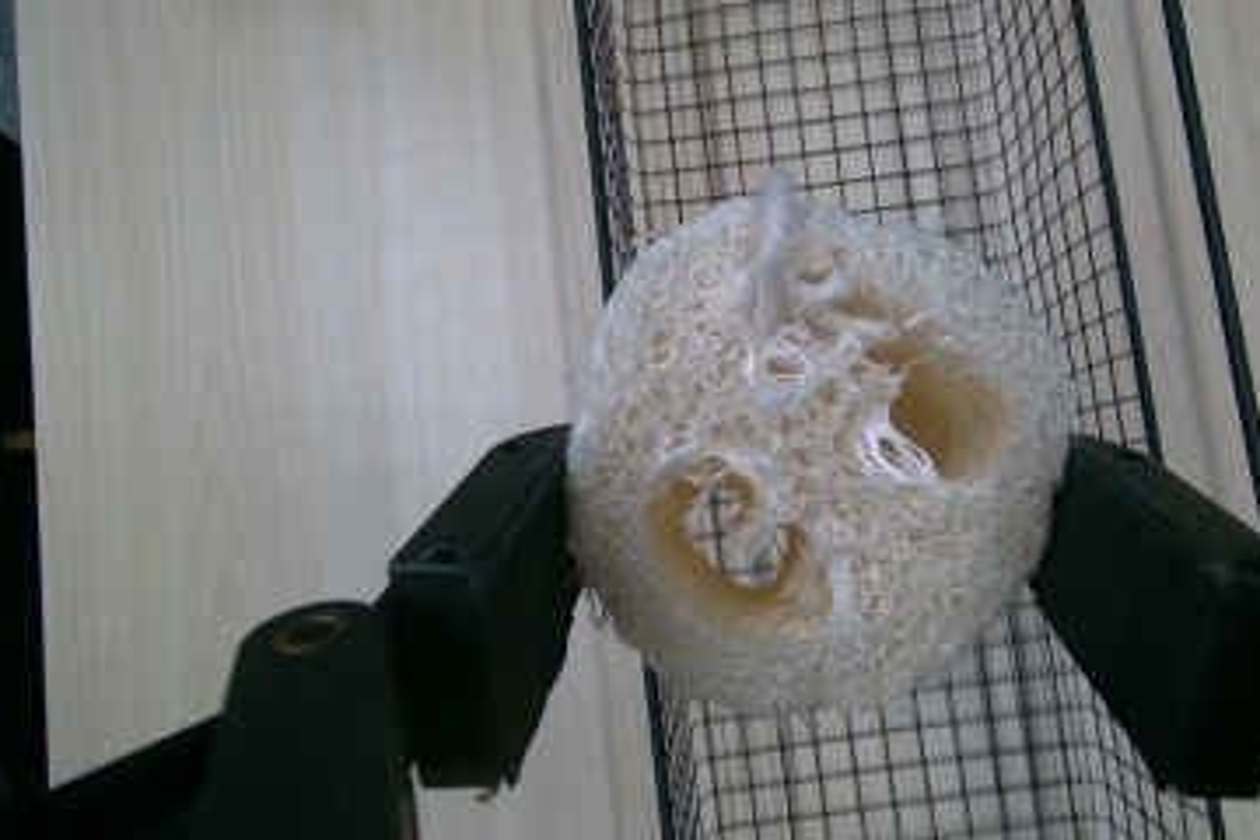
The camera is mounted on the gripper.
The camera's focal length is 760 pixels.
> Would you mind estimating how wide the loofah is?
The loofah: about 0.055m.
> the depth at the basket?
About 0.301m.
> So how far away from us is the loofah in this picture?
Roughly 0.083m from the viewpoint.
